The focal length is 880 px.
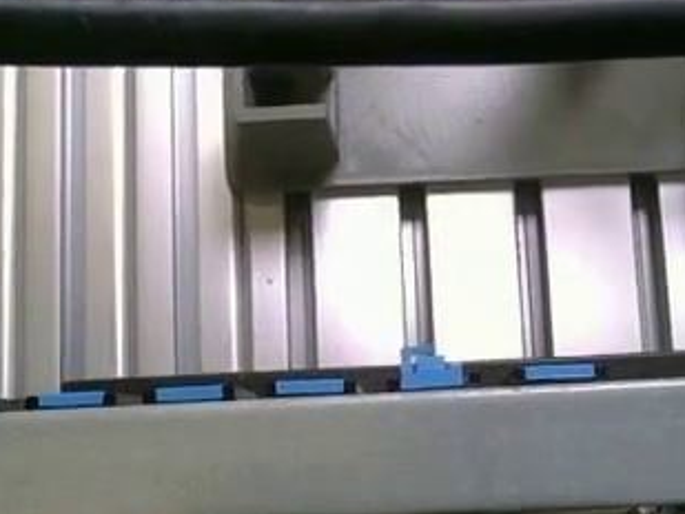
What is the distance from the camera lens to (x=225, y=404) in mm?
120

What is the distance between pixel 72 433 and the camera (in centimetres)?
12.0

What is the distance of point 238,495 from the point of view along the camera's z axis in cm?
11.6

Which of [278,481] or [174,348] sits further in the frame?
[174,348]

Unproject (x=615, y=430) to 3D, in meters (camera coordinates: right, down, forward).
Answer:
(0.037, 0.023, 0.114)

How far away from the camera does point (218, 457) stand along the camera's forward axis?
118 millimetres

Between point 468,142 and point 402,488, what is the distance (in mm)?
200

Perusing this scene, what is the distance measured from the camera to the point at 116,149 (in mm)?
313

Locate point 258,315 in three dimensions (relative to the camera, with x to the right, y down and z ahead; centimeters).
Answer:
(-2.8, 2.0, 29.6)

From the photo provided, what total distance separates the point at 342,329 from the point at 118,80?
4.74 inches

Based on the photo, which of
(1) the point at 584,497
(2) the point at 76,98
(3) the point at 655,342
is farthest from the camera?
(2) the point at 76,98

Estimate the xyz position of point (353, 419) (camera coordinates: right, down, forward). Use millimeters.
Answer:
(2, 22, 117)

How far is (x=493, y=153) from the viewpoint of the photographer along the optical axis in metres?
0.298

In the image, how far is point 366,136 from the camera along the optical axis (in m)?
0.302

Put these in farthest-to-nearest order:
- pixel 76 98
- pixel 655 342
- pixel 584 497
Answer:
pixel 76 98 → pixel 655 342 → pixel 584 497

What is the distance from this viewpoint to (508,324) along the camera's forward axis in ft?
0.951

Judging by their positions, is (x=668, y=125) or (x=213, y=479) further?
(x=668, y=125)

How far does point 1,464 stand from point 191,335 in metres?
0.176

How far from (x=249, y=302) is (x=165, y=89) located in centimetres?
8.3

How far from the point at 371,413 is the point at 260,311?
0.182 meters

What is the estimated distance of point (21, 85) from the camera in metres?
0.321
